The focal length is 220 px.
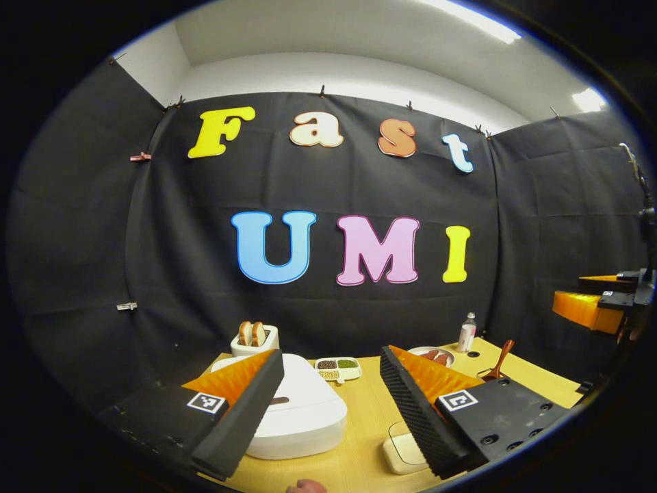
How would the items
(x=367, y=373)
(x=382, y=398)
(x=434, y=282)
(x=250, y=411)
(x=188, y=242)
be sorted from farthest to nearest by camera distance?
(x=434, y=282) → (x=188, y=242) → (x=367, y=373) → (x=382, y=398) → (x=250, y=411)

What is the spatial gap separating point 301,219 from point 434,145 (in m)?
0.785

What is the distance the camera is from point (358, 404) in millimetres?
445

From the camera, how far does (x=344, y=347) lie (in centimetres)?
79.1

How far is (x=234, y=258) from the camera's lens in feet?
2.465

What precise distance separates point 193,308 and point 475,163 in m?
1.563

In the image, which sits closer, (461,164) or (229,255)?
(229,255)

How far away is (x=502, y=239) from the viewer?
33.13 inches

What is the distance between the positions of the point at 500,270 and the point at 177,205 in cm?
151.5

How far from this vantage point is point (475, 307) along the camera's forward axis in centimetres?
87.1

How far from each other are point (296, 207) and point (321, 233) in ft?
0.481

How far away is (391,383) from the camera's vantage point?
0.337 feet

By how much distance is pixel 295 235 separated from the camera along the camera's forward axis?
0.785 meters

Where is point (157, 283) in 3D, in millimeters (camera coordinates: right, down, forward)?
(-705, 171, 691)

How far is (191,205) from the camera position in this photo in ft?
2.402

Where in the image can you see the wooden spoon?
(499, 361)

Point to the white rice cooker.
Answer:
(304, 411)

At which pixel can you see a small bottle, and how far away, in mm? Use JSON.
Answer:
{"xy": [467, 331], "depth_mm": 669}

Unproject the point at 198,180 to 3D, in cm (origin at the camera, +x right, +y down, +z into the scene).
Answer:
(-52.2, -30.7, 73.8)

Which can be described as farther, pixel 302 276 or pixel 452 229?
pixel 452 229
